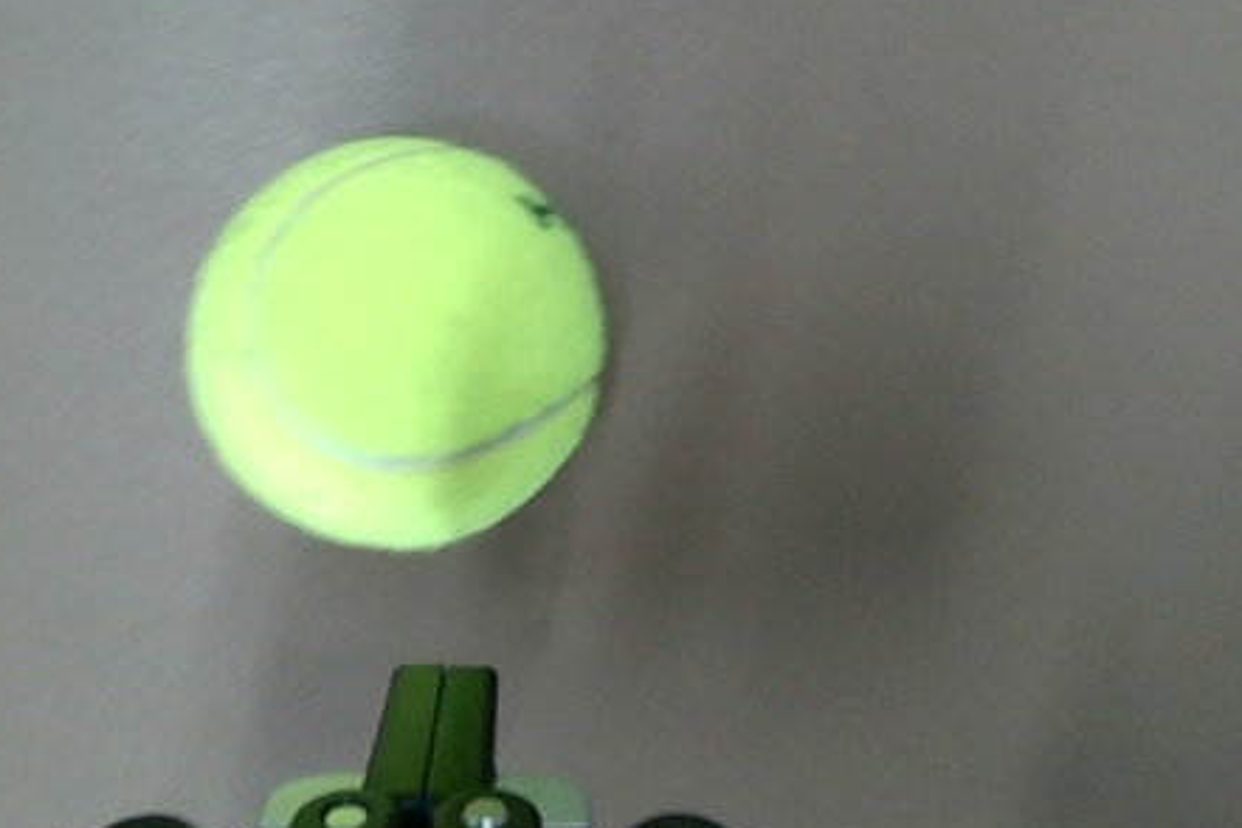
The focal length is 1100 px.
(1) What width must the gripper clear to close on the ball?
Solution: 6.4 cm.
(2) What's the range from the camera to the ball?
Solution: 15.8 cm.
